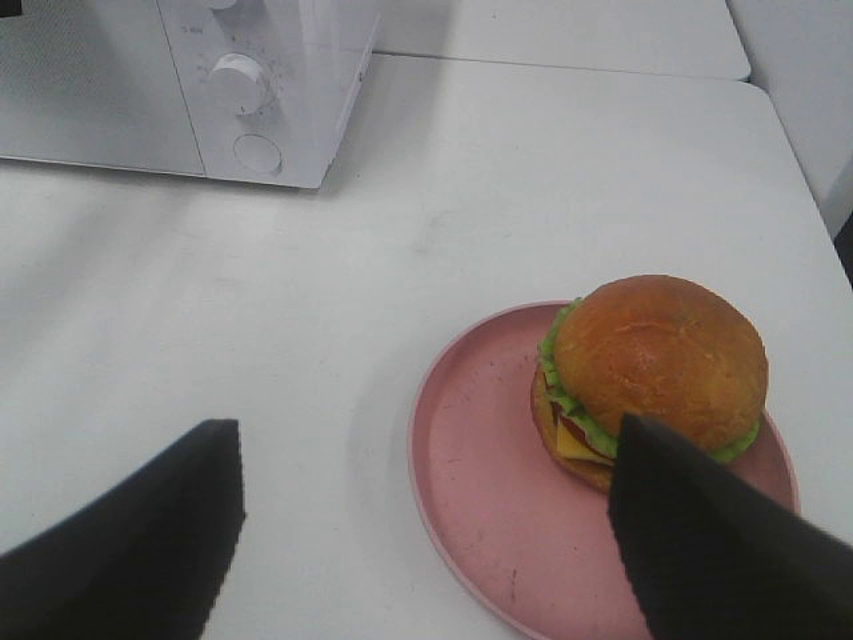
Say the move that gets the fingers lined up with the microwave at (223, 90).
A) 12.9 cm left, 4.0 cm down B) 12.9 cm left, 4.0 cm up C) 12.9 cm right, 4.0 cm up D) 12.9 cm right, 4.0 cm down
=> B
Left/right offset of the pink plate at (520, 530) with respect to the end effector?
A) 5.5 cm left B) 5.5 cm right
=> B
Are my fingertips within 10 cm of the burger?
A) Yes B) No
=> B
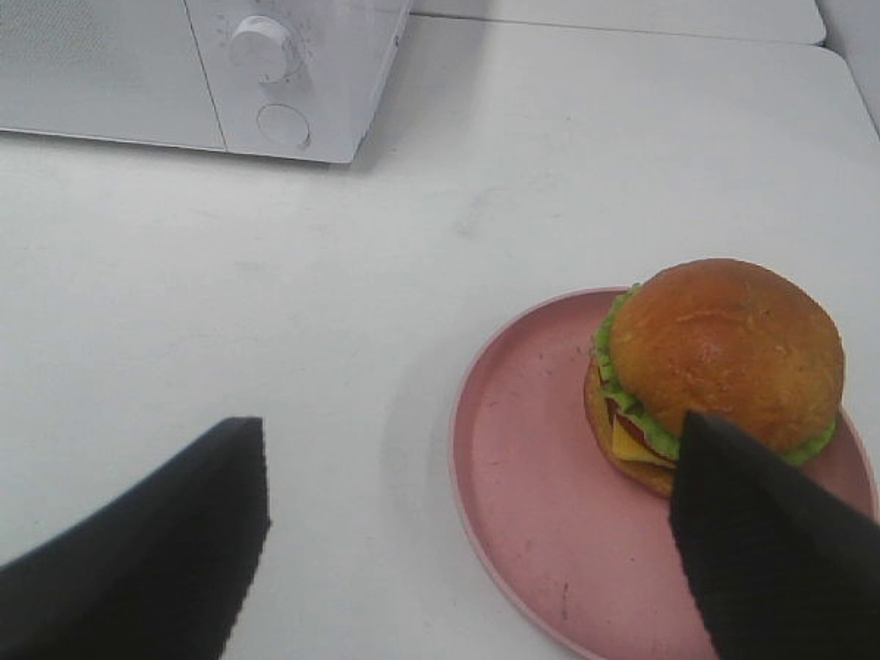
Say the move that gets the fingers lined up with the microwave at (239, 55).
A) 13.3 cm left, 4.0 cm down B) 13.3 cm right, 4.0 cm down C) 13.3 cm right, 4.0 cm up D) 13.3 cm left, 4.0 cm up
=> D
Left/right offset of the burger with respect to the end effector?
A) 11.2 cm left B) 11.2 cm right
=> B
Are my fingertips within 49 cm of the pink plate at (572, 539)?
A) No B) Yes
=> B
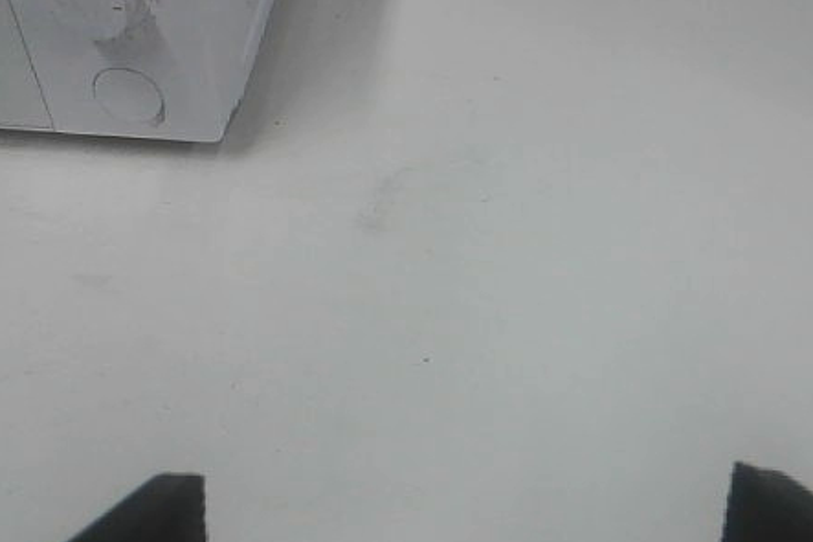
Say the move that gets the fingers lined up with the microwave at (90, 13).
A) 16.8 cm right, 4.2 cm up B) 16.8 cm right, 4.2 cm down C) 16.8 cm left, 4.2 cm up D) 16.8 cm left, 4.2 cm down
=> C
